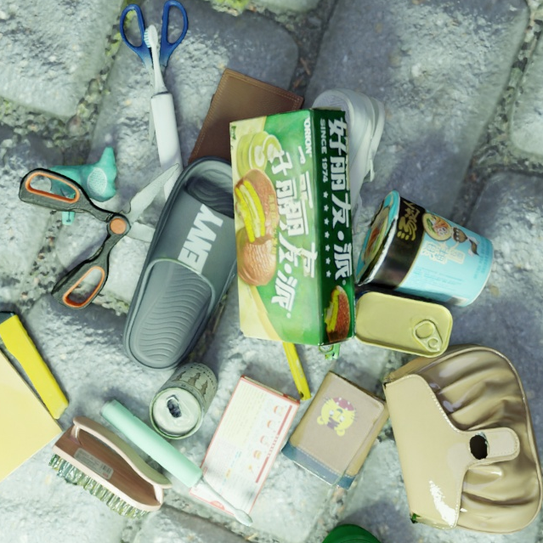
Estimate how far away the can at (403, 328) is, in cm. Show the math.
Opposite edges: (355, 315), (450, 334)
Real span across the view ≈ 10.8 cm
Span in pixels = √((450 − 355)² + (334 − 315)²) = 97 px
Focal length ≈ 780 px
Depth = focal length × real span ÷ span in pixels = 780 × 10.8 ÷ 97 = 86.8 cm
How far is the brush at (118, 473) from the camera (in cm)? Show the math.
Opposite edges: (59, 437), (161, 505)
Real span across the view ≈ 14.7 cm
Span in pixels = √((161 − 59)² + (505 − 437)²) = 123 px
Depth = focal length × real span ÷ span in pixels = 780 × 14.7 ÷ 123 = 93.2 cm
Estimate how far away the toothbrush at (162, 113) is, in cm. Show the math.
Opposite edges: (150, 25), (172, 187)
Real span across the view ≈ 19.1 cm
Span in pixels = √((172 − 150)² + (187 − 25)²) = 163 px
Depth = focal length × real span ÷ span in pixels = 780 × 19.1 ÷ 163 = 91.4 cm
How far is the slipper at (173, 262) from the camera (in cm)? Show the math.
Opposite edges: (222, 159), (154, 368)
Real span across the view ≈ 24.7 cm
Span in pixels = √((222 − 154)² + (368 − 159)²) = 220 px
Depth = focal length × real span ÷ span in pixels = 780 × 24.7 ÷ 220 = 87.6 cm
